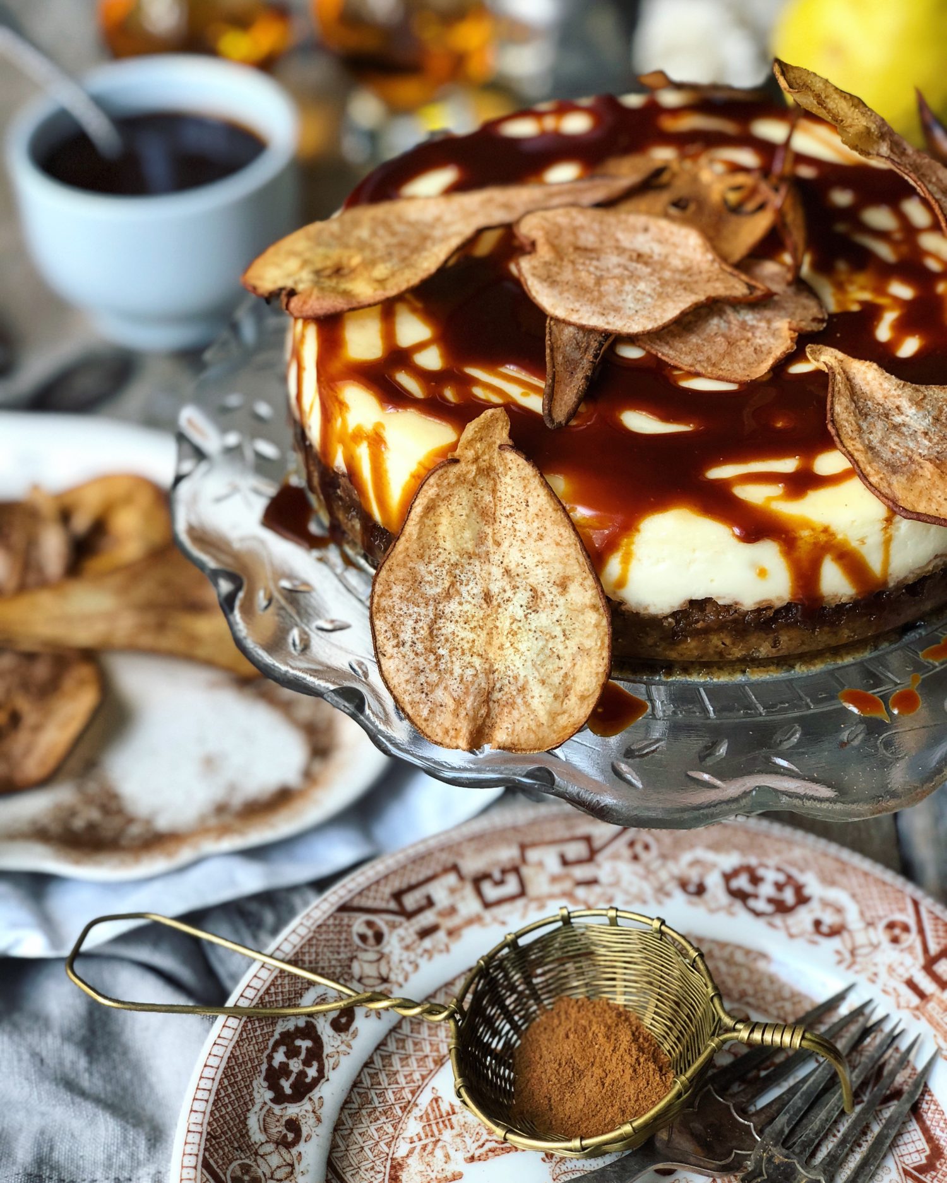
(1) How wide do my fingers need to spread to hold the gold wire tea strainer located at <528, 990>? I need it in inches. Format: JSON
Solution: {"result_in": 2.0}
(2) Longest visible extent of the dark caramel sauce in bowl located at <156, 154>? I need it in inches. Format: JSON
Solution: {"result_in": 2.7}
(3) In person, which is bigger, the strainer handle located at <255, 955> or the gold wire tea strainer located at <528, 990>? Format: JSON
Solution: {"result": "gold wire tea strainer"}
